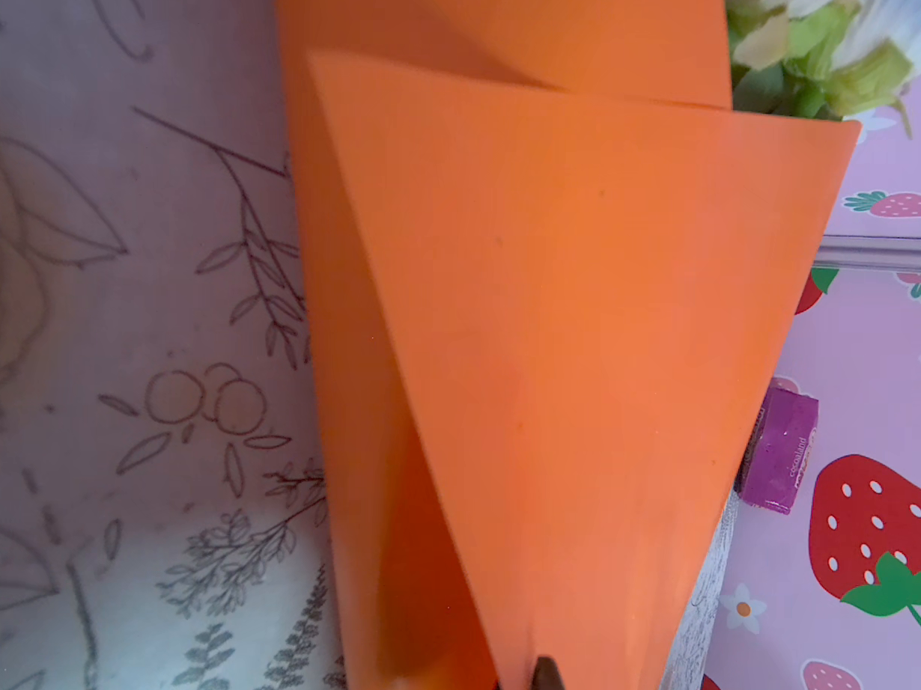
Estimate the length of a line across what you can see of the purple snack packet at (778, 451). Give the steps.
Real span ≈ 12.9 cm
Edges: (760, 506), (798, 394)
Span in pixels = √((798 - 760)² + (506 - 394)²) = 118 px
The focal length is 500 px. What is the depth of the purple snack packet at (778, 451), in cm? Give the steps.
Distance from the camera = focal length · real span / span in pixels = 500 · 12.9 / 118 = 54.7 cm
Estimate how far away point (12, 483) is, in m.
0.066
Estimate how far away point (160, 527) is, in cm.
8.2
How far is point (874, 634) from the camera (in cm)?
62.8
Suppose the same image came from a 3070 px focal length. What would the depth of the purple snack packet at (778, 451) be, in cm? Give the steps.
Distance from the camera = focal length · real span / span in pixels = 3070 · 12.9 / 118 = 335.6 cm
